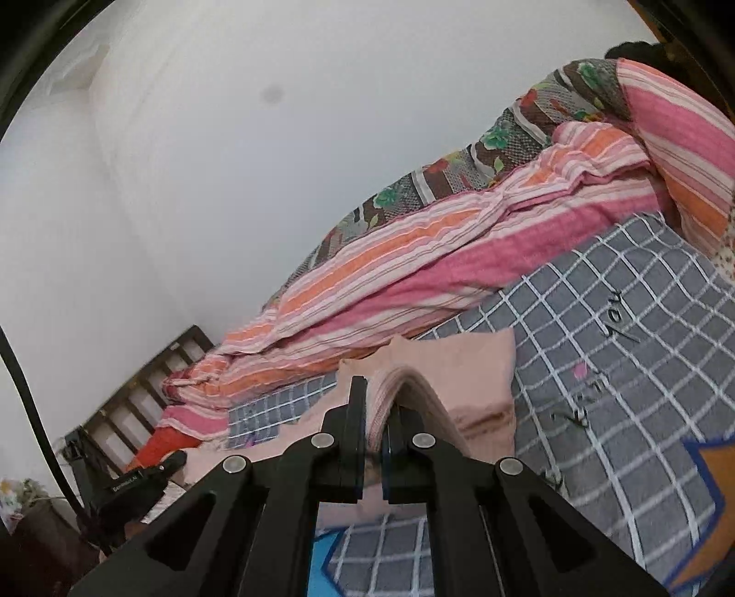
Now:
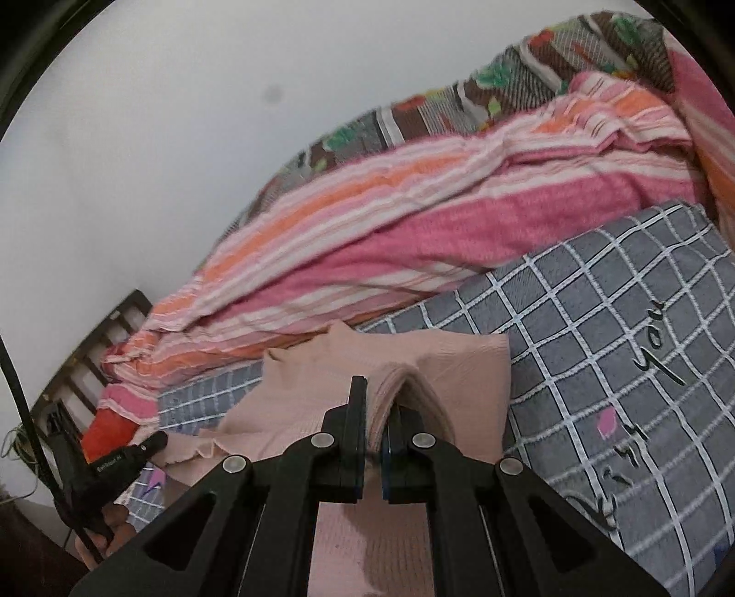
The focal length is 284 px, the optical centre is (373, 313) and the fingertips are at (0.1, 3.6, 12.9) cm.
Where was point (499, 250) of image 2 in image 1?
[505, 274]
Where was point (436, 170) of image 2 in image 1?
[459, 222]
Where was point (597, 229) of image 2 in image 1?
[572, 249]
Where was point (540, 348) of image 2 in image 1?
[536, 334]
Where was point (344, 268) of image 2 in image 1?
[400, 296]
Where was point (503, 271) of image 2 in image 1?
[509, 288]
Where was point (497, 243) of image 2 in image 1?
[503, 269]
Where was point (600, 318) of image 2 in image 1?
[575, 309]
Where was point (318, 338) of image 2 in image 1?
[382, 349]
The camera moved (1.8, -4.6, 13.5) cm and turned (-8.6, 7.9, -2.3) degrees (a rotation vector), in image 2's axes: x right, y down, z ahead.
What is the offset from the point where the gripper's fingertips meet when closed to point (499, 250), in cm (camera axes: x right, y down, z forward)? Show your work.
In image 1: (505, 274)
Lens distortion: too large to triangulate
Depth ≈ 26.9 cm
Right of the camera ≈ 13.1 cm
Down from the camera ≈ -6.5 cm
From the fingertips = (right, down, depth) − fingertips = (13.1, -6.5, 26.9) − (0.1, 3.6, 12.9) = (13.0, -10.1, 14.0) cm
Would closing now pinch that exact spot? no
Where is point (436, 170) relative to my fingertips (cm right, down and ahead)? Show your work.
In image 1: (459, 222)
Lens distortion: too large to triangulate
Depth ≈ 29.1 cm
Right of the camera ≈ 7.3 cm
Down from the camera ≈ -16.4 cm
From the fingertips = (right, down, depth) − fingertips = (7.3, -16.4, 29.1) − (0.1, 3.6, 12.9) = (7.2, -20.0, 16.2) cm
Would closing now pinch that exact spot? no
